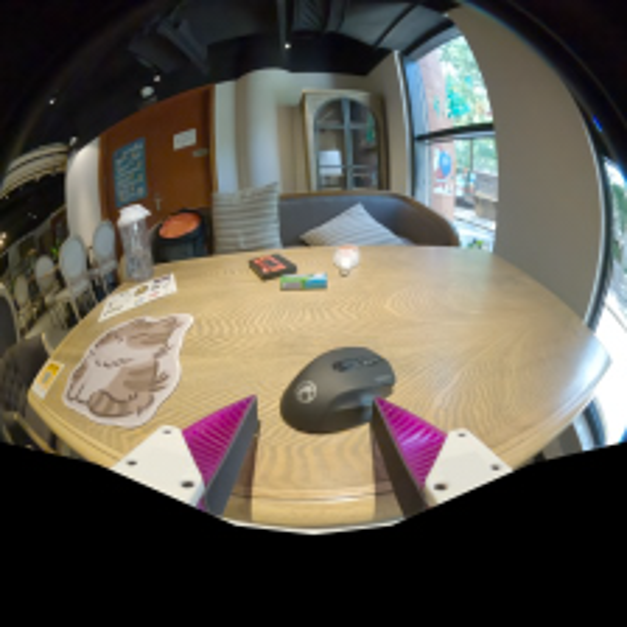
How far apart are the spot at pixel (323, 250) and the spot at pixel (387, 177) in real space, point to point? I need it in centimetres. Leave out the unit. 216.2
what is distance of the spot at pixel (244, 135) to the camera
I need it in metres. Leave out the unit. 2.094
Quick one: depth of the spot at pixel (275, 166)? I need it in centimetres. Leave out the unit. 233.2
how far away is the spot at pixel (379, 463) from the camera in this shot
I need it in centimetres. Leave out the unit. 16.0
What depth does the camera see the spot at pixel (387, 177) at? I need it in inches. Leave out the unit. 87.9
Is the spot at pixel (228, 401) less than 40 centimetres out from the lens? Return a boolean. True
